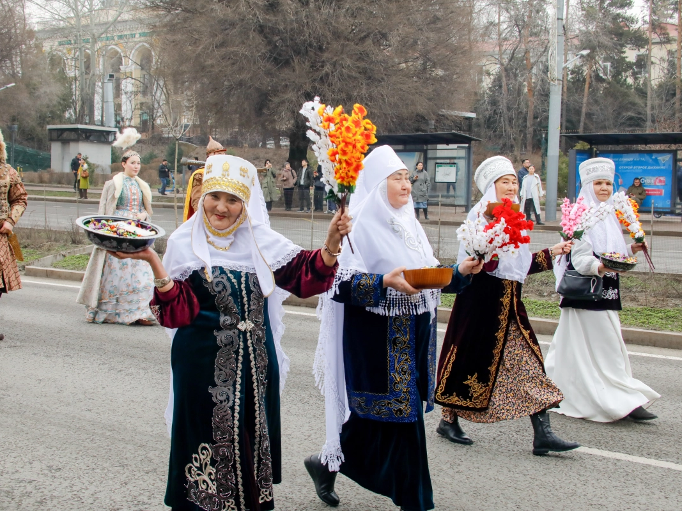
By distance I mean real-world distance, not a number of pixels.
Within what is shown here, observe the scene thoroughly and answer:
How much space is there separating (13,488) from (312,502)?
5.68ft

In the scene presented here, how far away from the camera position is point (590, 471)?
15.2 feet

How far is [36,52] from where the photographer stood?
1929 inches

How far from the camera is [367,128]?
10.4 feet

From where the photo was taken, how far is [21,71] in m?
46.3

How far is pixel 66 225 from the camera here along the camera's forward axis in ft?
60.1

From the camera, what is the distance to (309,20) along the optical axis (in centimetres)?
2651

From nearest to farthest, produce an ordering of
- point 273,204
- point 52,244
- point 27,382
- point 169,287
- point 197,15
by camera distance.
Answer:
1. point 169,287
2. point 27,382
3. point 52,244
4. point 273,204
5. point 197,15

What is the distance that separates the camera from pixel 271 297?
142 inches

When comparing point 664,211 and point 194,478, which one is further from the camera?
point 664,211

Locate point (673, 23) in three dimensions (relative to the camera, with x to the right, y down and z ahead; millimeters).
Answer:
(20444, -14257, 46619)

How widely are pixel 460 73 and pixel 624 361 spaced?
1004 inches

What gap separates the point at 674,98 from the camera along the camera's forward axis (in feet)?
151

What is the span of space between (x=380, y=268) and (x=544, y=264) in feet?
5.23

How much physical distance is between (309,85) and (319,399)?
73.7ft

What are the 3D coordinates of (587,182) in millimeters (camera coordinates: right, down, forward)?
(1853, -550, 5681)

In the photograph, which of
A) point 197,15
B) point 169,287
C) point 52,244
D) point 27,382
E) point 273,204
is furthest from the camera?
point 197,15

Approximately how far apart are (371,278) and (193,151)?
49773mm

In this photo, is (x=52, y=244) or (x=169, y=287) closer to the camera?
(x=169, y=287)

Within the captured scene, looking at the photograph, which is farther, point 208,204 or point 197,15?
point 197,15

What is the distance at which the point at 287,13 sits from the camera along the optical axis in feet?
86.6

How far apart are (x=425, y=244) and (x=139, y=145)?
55869mm

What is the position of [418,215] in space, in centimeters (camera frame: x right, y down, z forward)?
(236, -121, 2275)
